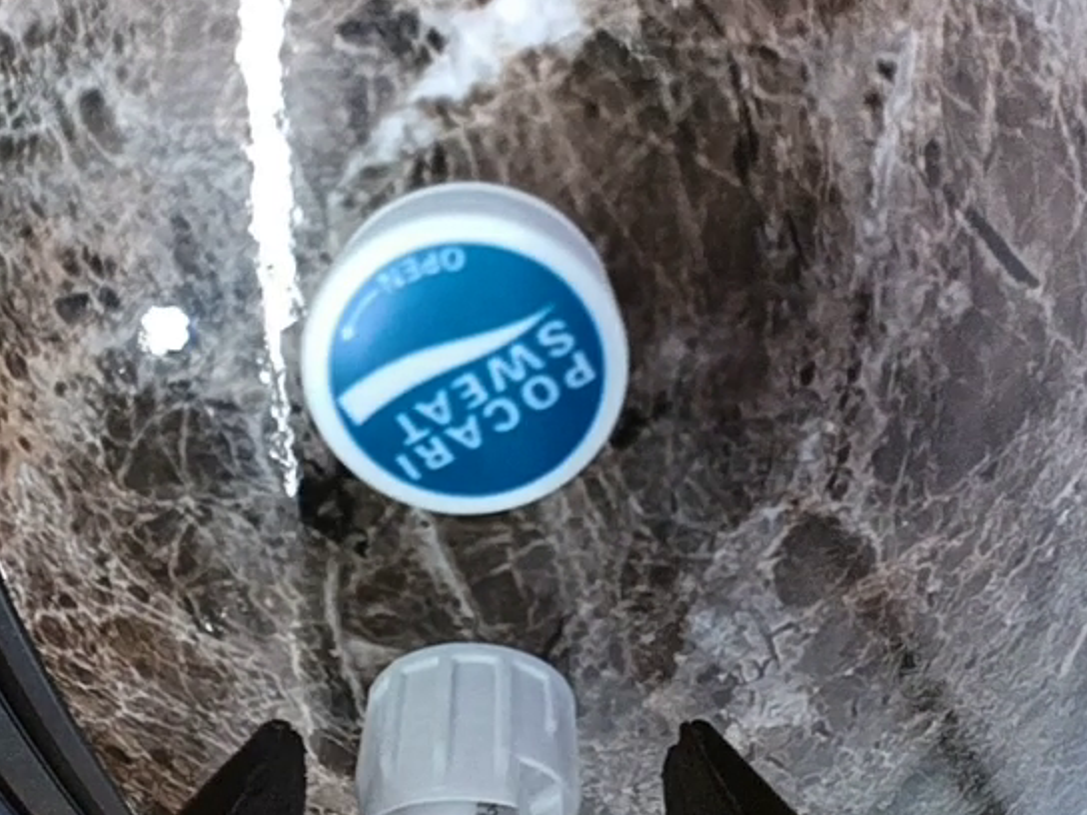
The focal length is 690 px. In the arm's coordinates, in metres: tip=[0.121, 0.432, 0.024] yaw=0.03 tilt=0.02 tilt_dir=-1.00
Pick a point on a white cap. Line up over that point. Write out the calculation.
White cap: at (470, 748)
Spot straight below the gripper: (487, 758)
Offset right in the picture ≈ -0.003 m
Offset up in the picture ≈ 0.015 m
Picture right, in the arm's axes = (cos(yaw), sin(yaw)) = (cos(0.03), sin(0.03)) = (1.000, 0.030)
Picture up, in the arm's axes = (-sin(yaw), cos(yaw)) = (-0.030, 1.000)
Move = offset right × picture right + offset up × picture up = -0.003 × (1.000, 0.030) + 0.015 × (-0.030, 1.000) = (-0.003, 0.015) m
New position = tip + move = (0.121, 0.432) + (-0.003, 0.015) = (0.118, 0.447) m
Distance to move = √((-0.003)² + 0.015²) = 0.015 m
Lined up to begin with (within 0.02 m)? 0.015 < 0.02, so yes
